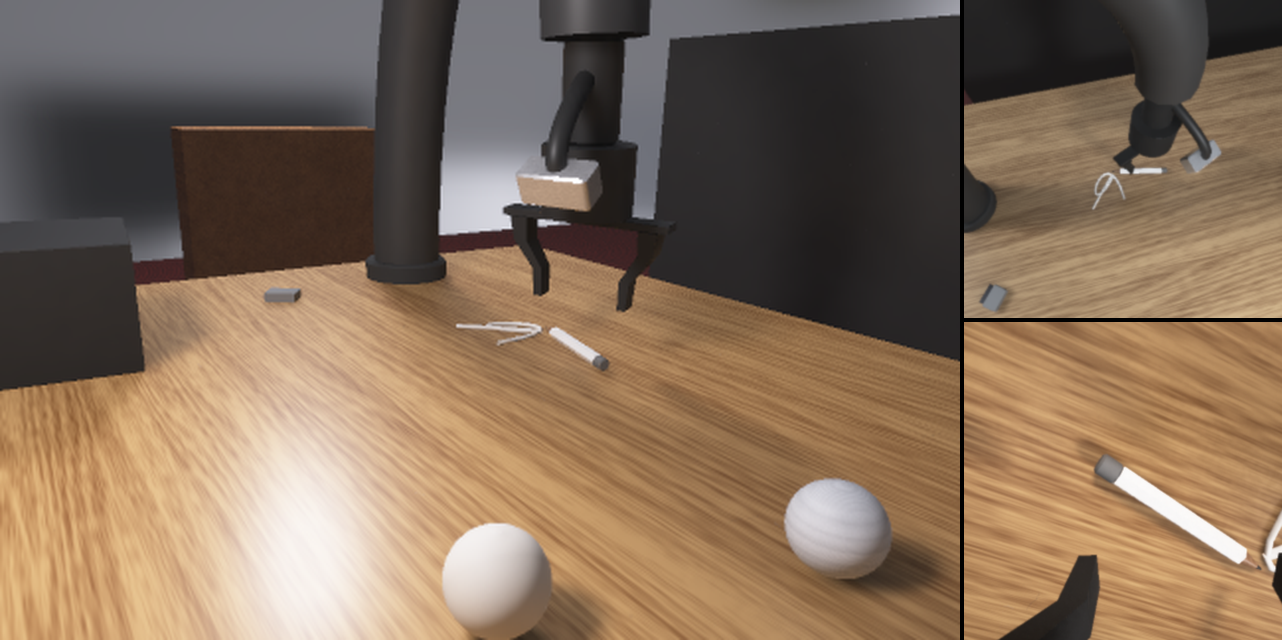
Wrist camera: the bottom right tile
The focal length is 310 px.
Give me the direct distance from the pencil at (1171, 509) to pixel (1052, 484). 2.2 inches
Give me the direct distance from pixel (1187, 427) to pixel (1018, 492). 3.2 inches
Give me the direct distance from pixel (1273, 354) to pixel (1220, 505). 2.6 inches
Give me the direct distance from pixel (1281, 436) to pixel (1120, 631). 5.6 inches
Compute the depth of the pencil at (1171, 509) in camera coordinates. 5.3 inches
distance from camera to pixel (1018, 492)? 5.7 inches
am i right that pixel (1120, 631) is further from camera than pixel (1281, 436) yep
